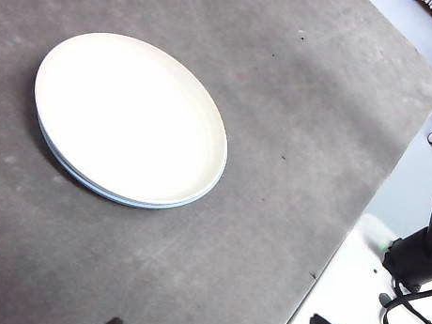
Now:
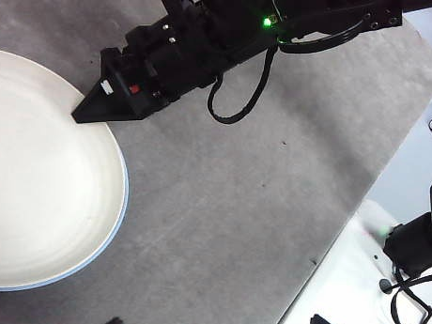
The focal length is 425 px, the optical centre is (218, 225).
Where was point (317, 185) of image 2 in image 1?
[317, 199]
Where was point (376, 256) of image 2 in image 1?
[375, 270]
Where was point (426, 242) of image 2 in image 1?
[425, 257]
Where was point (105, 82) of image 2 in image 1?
moved
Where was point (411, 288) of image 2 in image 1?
[411, 303]
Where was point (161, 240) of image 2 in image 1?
[161, 254]
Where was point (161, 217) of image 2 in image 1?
[161, 231]
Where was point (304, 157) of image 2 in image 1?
[304, 171]
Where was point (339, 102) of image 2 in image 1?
[338, 118]
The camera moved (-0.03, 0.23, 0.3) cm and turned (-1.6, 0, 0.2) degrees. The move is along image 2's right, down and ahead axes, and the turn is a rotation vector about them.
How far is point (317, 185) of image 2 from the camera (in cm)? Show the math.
Same point in image 1: (317, 199)
Lens distortion: small
With the camera's turn undone = (317, 199) rotated by (1.6, 0, -0.2) degrees = (317, 187)
Shift in y = 187 − 185 = 2 px, too small to triangulate
Estimated depth ≈ 54.2 cm
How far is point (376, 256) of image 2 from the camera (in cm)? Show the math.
Same point in image 1: (375, 270)
Lens distortion: small
With the camera's turn undone = (375, 270) rotated by (1.6, 0, -0.2) degrees = (375, 257)
Shift in x = 375 − 376 = -1 px, too small to triangulate
Estimated depth ≈ 53.3 cm
